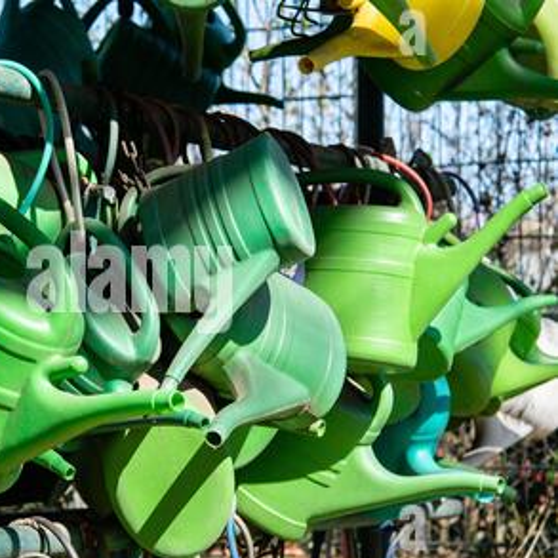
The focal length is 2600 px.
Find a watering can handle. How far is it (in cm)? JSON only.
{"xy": [366, 179], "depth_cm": 412.4}
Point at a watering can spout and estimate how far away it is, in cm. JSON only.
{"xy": [69, 410], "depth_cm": 321.2}
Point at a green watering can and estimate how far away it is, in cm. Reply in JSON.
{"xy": [16, 368], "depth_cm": 325.2}
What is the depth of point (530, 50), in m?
4.435
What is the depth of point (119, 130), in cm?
383.3
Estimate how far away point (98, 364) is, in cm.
339.0
